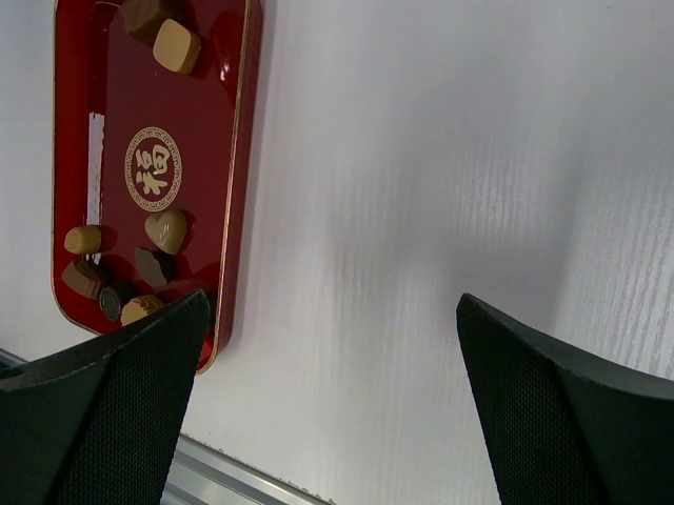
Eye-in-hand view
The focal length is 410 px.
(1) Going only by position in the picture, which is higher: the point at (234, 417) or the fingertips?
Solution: the fingertips
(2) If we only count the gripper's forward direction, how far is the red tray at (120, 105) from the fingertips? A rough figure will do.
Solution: 17 centimetres
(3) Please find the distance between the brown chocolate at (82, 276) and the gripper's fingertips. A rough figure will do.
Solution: 22 centimetres
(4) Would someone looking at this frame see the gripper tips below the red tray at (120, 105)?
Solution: yes
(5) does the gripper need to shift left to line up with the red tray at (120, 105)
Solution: yes
